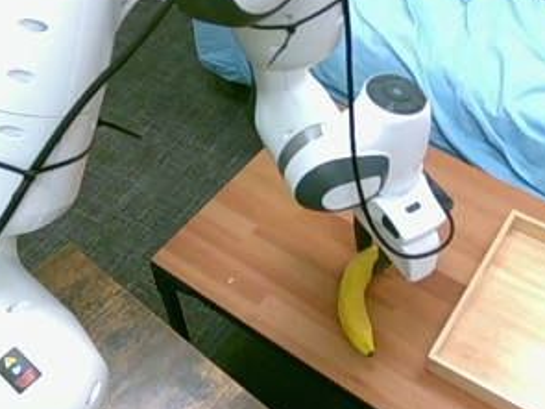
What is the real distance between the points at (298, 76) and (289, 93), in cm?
19.3
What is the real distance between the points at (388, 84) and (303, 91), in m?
0.098
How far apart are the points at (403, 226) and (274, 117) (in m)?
0.204
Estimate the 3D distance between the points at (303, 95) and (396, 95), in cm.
10.8
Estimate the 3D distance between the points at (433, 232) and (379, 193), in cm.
12.5
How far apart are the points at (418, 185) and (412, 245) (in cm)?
7.2
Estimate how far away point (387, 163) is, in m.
0.809
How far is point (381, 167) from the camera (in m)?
0.805
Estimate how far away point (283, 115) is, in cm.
83.9
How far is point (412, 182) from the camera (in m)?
0.888
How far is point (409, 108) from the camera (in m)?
0.800
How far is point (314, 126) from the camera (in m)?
0.822
